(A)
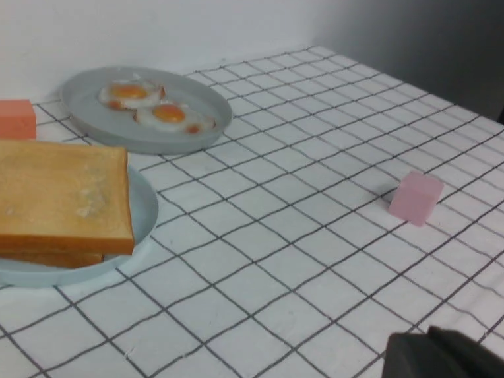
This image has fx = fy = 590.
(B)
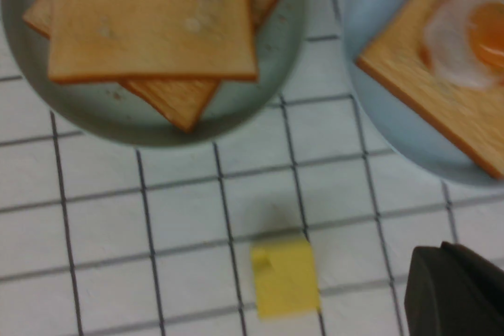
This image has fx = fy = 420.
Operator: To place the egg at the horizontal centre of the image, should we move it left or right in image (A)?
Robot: right
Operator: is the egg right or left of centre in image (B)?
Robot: right
